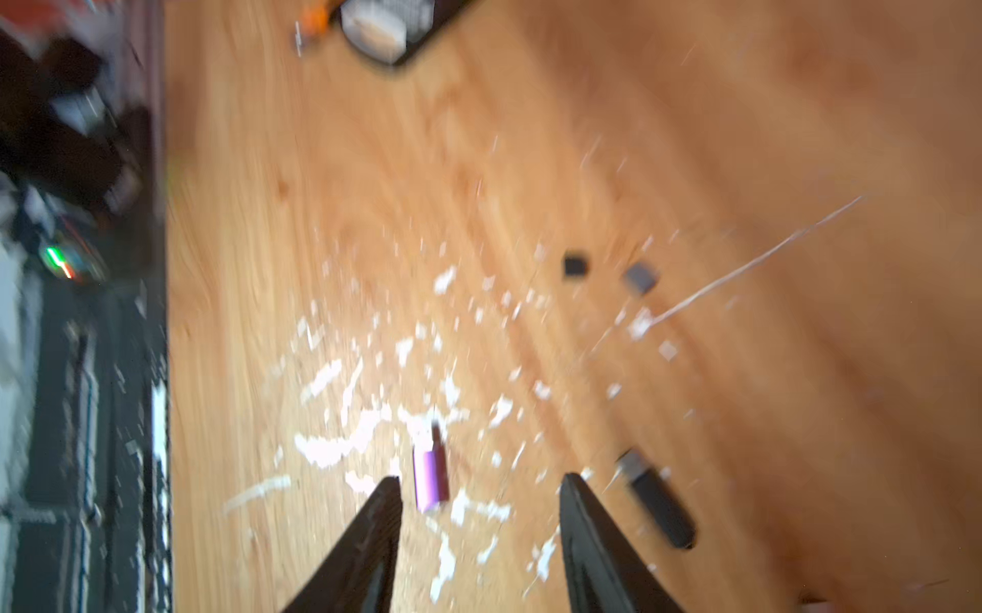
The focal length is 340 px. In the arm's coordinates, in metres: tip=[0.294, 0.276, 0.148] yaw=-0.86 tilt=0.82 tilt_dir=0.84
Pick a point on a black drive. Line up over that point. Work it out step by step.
Black drive: pixel (658, 505)
Spot straight below the gripper: (510, 461)
Error right in the picture ≈ 0.085 m
Error up in the picture ≈ -0.019 m
Picture right, in the arm's axes = (cos(yaw), sin(yaw)) = (cos(-0.86), sin(-0.86)) = (0.652, -0.758)
Picture up, in the arm's axes = (-sin(yaw), cos(yaw)) = (0.758, 0.652)
Move = error right × picture right + error up × picture up = 0.085 × (0.652, -0.758) + (-0.019) × (0.758, 0.652) = (0.041, -0.077) m
Goal = tip + move = (0.294, 0.276) + (0.041, -0.077) = (0.335, 0.199) m
Distance to move = √(0.041² + (-0.077)²) = 0.087 m
Lined up before moving (within 0.02 m)? 0.087 ≥ 0.02, so no
